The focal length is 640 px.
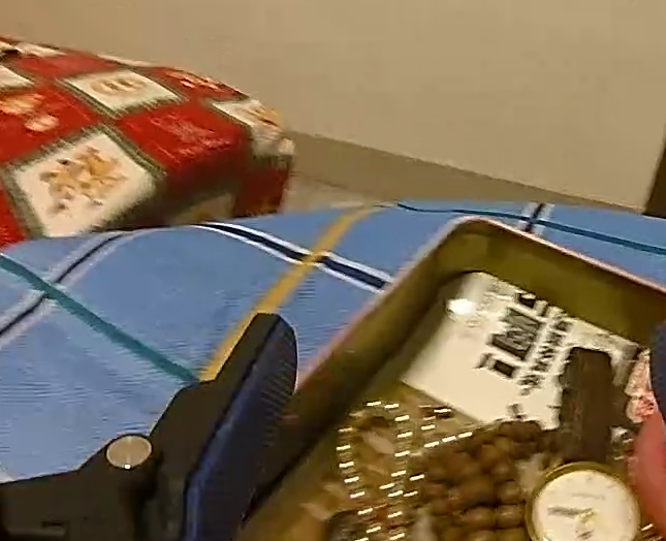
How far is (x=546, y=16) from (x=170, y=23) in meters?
0.865

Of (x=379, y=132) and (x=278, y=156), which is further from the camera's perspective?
(x=379, y=132)

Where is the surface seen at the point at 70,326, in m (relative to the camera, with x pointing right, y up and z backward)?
(-0.101, -0.024, -0.229)

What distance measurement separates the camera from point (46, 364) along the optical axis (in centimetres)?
21.6

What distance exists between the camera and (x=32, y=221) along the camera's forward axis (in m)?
0.316

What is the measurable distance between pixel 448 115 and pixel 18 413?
3.940 feet

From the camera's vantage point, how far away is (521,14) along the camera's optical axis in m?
1.099

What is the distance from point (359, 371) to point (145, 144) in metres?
0.255

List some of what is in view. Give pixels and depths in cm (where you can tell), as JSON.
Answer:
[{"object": "gold-faced watch", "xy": [582, 516], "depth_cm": 16.0}, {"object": "open tin box", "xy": [526, 243], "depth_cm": 21.7}, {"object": "gold bead chain", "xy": [381, 490]}, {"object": "blue plaid cloth", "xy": [71, 356], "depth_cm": 22.0}]

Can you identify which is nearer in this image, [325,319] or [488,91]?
[325,319]

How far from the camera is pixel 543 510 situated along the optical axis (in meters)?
0.163

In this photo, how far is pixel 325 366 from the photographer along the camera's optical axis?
0.178 m

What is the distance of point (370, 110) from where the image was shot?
134.8 centimetres

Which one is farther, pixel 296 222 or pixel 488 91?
pixel 488 91

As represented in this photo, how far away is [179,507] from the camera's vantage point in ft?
0.260

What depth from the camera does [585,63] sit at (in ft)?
3.635

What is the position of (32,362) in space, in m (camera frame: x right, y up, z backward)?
(-0.112, -0.037, -0.215)

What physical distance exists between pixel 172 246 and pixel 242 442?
0.181m
